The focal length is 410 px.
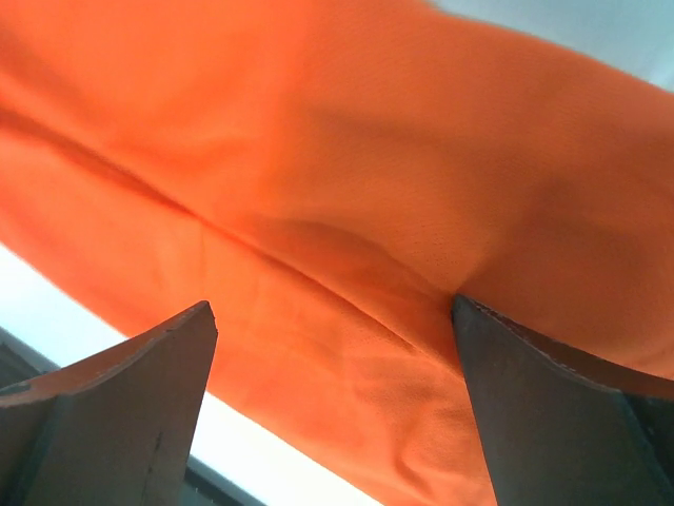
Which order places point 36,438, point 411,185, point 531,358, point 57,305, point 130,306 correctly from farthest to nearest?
point 57,305, point 130,306, point 411,185, point 531,358, point 36,438

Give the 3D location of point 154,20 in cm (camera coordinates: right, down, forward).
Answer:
(-7.8, -9.9, 17.3)

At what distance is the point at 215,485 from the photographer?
0.993ft

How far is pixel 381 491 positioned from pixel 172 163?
188 millimetres

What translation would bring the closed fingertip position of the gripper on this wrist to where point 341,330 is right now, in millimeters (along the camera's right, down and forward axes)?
(3, 15, 31)

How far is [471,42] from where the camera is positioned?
5.12 inches

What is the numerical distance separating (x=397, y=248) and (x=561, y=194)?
6.0 cm

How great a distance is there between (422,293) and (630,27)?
0.343 ft

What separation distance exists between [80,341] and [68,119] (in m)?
0.17

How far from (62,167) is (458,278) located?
217mm

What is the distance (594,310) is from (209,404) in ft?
0.73

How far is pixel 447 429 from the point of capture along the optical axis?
167 mm

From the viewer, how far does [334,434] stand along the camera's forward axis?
203 millimetres

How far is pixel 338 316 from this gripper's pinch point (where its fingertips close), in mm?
31

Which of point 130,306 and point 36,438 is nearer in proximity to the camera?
point 36,438

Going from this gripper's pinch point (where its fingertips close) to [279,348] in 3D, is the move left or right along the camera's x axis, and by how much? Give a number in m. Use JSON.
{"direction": "left", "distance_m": 0.028}

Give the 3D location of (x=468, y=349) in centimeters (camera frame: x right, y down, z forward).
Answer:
(4.3, 3.1, 13.6)

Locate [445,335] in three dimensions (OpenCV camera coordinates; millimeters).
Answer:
(41, 31, 160)

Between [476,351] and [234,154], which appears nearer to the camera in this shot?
[476,351]

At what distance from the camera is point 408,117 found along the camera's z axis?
0.15 metres

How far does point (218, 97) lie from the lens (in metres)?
0.17

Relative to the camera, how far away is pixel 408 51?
0.14m

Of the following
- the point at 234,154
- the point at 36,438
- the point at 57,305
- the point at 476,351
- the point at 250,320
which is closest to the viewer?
the point at 36,438

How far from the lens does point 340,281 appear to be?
172 mm

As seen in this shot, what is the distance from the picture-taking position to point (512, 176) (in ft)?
0.45

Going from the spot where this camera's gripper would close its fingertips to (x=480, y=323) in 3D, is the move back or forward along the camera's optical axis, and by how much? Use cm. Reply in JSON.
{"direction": "back", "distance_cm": 2.6}

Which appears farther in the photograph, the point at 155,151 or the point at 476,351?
the point at 155,151
